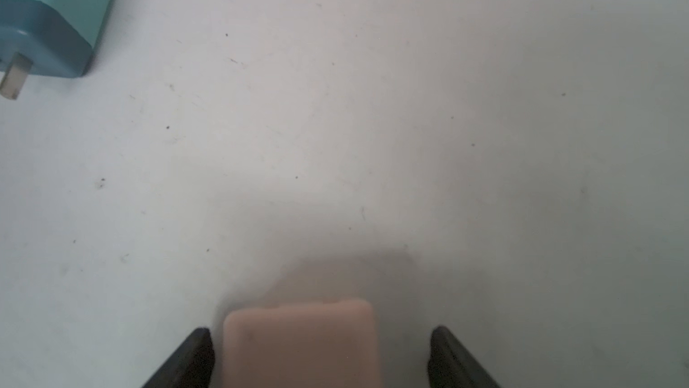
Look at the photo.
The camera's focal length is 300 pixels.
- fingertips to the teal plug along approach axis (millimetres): 54
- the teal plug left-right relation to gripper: left
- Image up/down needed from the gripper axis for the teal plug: up
